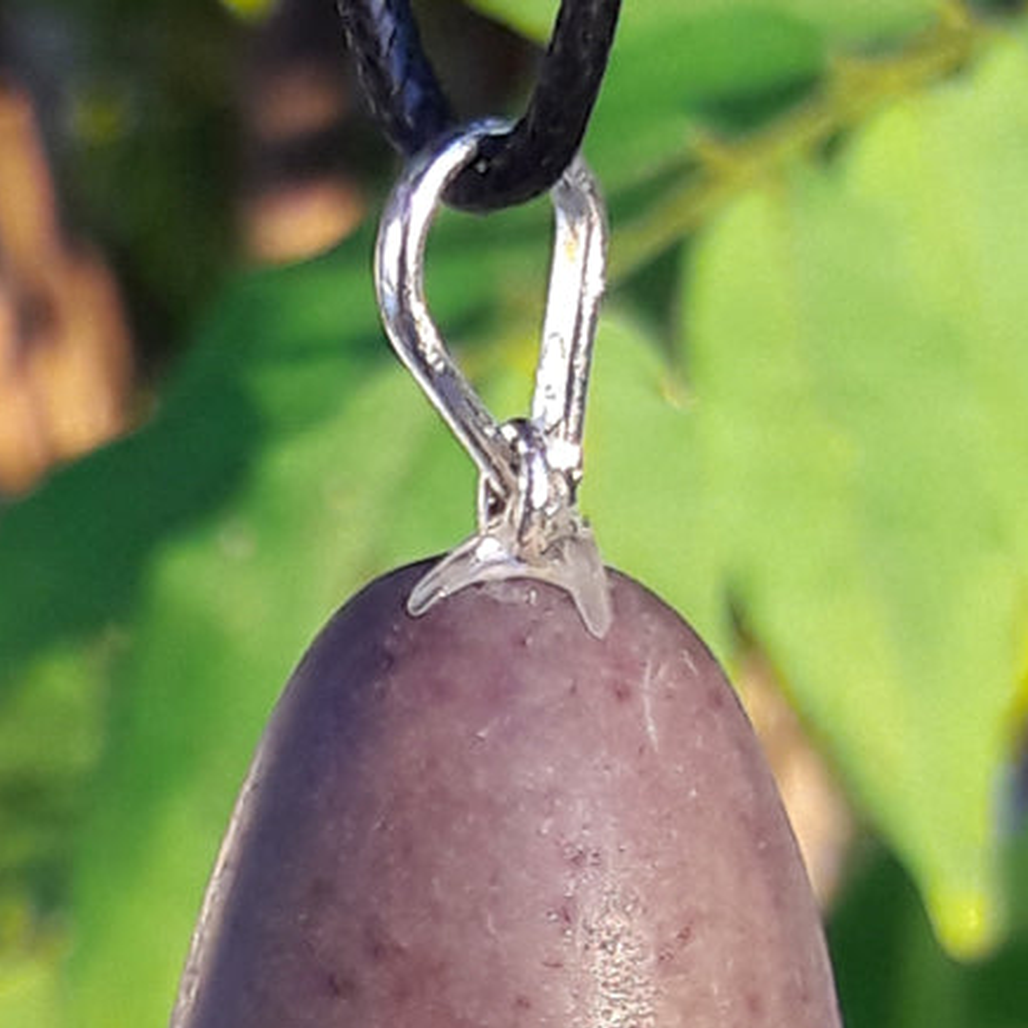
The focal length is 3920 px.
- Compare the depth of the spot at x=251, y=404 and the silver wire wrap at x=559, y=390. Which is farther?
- The spot at x=251, y=404, by depth.
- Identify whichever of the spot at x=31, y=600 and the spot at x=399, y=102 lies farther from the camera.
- The spot at x=31, y=600, I'd say.
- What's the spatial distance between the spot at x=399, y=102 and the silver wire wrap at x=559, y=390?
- 1.0 centimeters or so.
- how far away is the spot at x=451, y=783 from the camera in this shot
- Approximately 9.0 centimeters.
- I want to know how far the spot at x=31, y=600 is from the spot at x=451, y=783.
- roughly 3.5 centimeters
